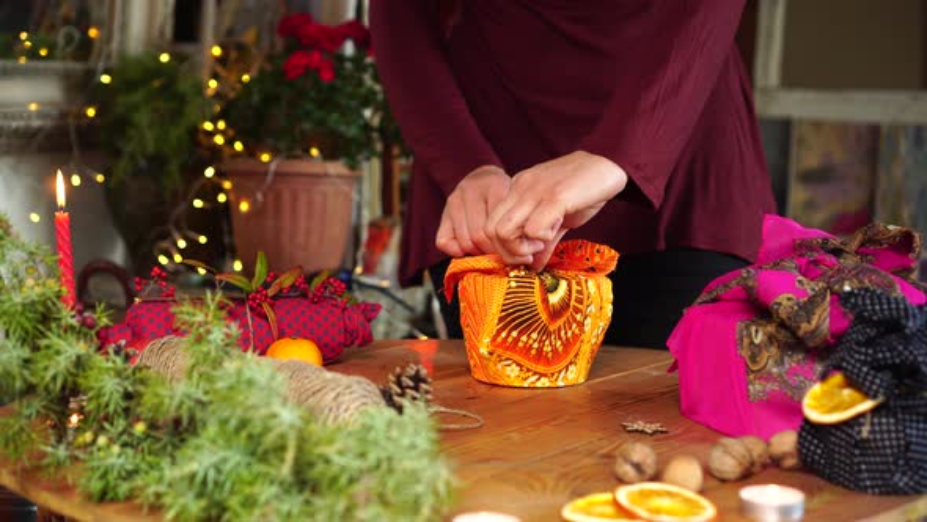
### Edge to edge, how wide is the terracotta flower pot? Reply in plain English.
The span of the terracotta flower pot from edge to edge is 0.23 metres.

### Say which is physically larger, the pink fabric gift wrap at [291, 323] or the ball of twine. Reply in plain English.
Comparing the ball of twine and the pink fabric gift wrap at [291, 323], the one that measures more along its longest axis is the pink fabric gift wrap.

### Let's figure out how wide the orange fabric gift wrap at [534, 315] is. Reply in plain English.
The true width of the orange fabric gift wrap at [534, 315] is 0.15 metres.

### For this photo, is the orange fabric gift wrap at [534, 315] or the ball of twine closer to the camera? Reply in plain English.
Depth-wise, of the orange fabric gift wrap at [534, 315] and the ball of twine, the nearer is the ball of twine.

